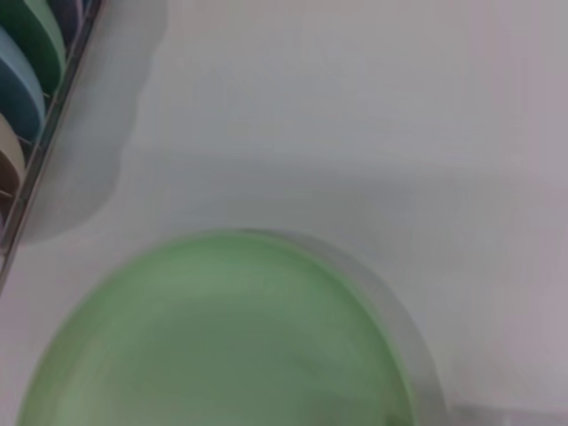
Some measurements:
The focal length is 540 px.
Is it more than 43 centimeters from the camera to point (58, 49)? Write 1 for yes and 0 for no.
0

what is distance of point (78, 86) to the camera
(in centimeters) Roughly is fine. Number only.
37

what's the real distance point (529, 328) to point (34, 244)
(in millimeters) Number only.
288

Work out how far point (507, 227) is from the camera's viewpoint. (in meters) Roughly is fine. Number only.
0.27

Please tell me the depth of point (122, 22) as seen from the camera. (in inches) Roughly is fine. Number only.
15

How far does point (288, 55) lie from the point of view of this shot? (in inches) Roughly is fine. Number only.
13

